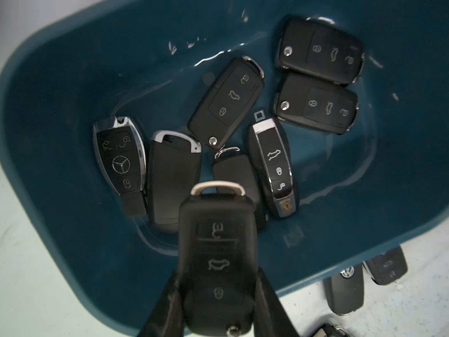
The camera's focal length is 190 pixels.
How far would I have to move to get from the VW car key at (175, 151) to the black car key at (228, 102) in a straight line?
0.050 m
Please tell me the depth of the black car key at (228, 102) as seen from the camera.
0.133 m
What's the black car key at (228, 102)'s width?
0.031 m
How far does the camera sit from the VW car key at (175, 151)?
0.139 m
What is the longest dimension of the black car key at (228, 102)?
0.069 m
